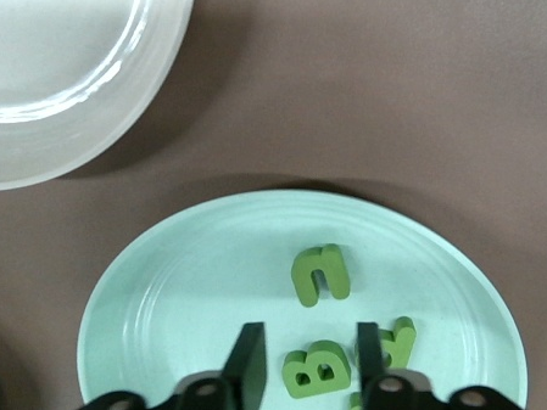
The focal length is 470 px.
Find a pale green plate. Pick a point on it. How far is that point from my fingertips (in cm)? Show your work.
Where the fingertips would meet: pixel (309, 346), depth: about 16.4 cm
Pale green plate: pixel (207, 273), depth: about 21.5 cm
Ahead = object depth - fingertip depth = 21.5 - 16.4 = 5.1 cm
Right of the fingertips: about -5.0 cm
Down from the fingertips: about -1.5 cm
Straight-line distance = sqrt(ahead^2 + right^2 + down^2) = sqrt(5.1^2 + (-5.0)^2 + (-1.5)^2) = 7.3 cm
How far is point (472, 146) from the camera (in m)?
0.197
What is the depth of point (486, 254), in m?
0.213
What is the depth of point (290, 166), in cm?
20.4
